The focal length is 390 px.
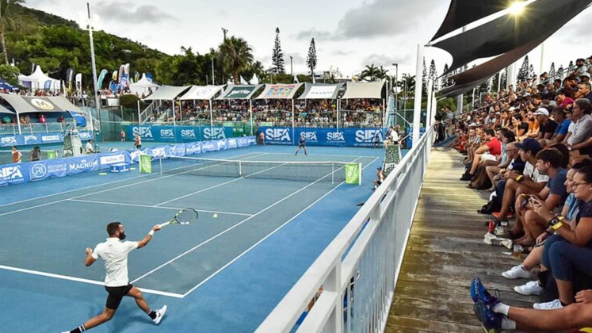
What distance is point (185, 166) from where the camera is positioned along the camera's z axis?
25915 mm

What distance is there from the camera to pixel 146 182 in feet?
68.2

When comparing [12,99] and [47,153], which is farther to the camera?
[12,99]

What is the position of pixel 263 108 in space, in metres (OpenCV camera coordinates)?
(-4.08, -7.62, 52.35)

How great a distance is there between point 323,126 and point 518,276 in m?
35.7

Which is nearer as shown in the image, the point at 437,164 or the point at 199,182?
the point at 437,164

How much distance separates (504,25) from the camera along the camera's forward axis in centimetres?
890

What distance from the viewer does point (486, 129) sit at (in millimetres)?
12787

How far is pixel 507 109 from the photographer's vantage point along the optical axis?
1511 cm

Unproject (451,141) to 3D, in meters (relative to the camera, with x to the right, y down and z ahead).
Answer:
(9.25, -1.49, 22.36)

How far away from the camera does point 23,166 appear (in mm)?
21204

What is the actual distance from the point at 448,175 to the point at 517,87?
46.9ft

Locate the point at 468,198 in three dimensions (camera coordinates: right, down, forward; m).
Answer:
(3.75, 0.70, 8.08)

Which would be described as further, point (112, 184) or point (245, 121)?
point (245, 121)

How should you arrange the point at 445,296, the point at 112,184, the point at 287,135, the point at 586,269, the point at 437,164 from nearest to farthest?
the point at 586,269
the point at 445,296
the point at 437,164
the point at 112,184
the point at 287,135

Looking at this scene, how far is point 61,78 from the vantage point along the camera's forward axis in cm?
7587

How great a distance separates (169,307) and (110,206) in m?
9.47

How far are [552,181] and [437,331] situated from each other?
281 centimetres

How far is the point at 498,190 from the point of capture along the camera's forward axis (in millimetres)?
6553

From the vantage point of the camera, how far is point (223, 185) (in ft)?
65.1

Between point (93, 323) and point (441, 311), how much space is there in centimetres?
583

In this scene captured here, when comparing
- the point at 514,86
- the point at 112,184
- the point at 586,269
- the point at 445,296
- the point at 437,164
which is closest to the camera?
the point at 586,269

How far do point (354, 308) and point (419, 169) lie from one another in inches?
221
